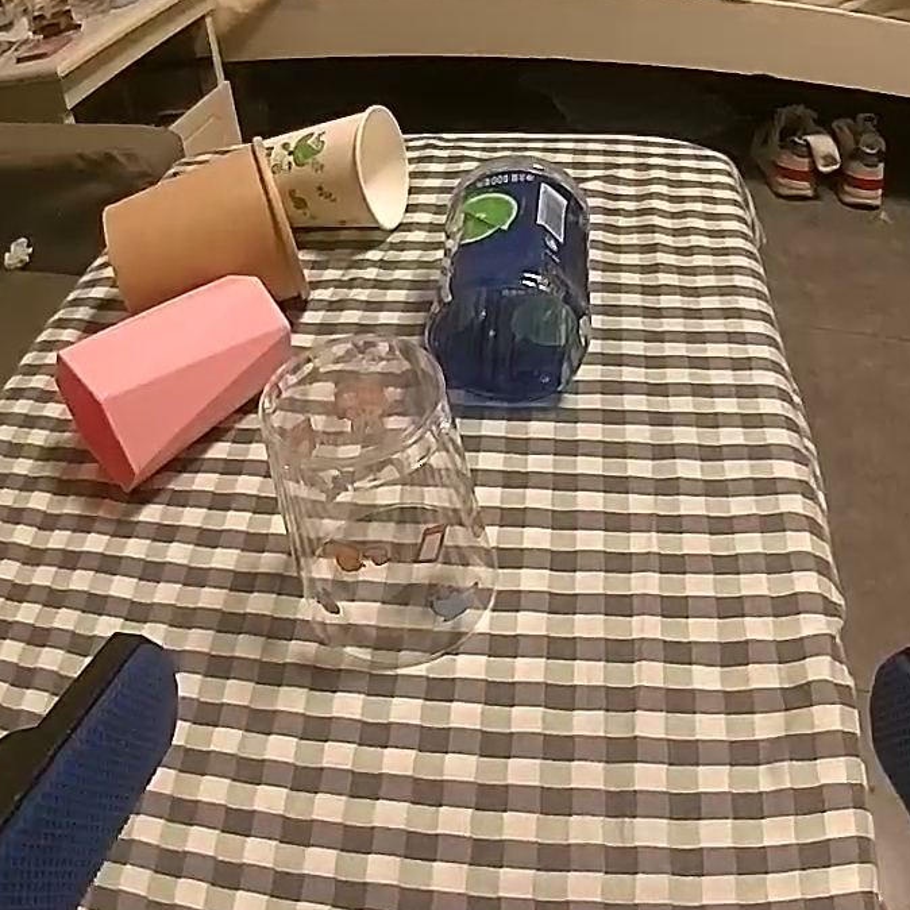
Question: If this photo were flipped vertically, top to bottom, would the pink faceted cup seen at (170, 377) be on the right or left side of the white printed paper cup seen at (339, 168)?
1) left
2) right
Answer: 1)

Question: An instruction says 'move ___ from the blue cup seen at (515, 281) to reach the pink faceted cup seen at (170, 377)' in the camera's view. Which word would make it wrong, right or left?
1) left
2) right
Answer: 2)

Question: If you slide a sheet of paper up over the printed photo from its bottom edge, which of the white printed paper cup seen at (339, 168) or the pink faceted cup seen at (170, 377) gets hidden first?
1) the pink faceted cup
2) the white printed paper cup
Answer: 1)

Question: If I tell someone standing where the camera is to look right of the brown paper cup seen at (207, 238) to find the blue cup seen at (515, 281), is that correct advice?
1) no
2) yes
Answer: 2)

